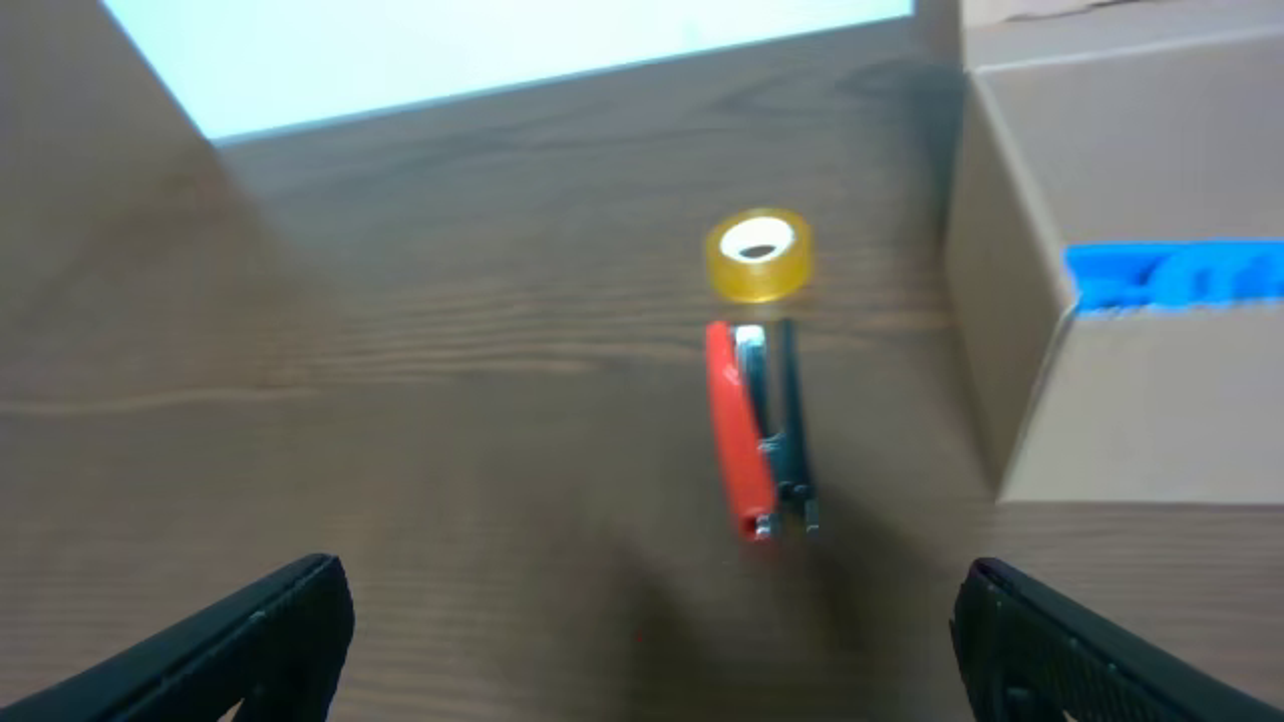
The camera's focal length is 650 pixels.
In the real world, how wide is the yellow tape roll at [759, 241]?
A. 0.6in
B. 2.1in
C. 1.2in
B
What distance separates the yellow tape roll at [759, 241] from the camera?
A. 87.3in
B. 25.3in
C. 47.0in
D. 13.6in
D
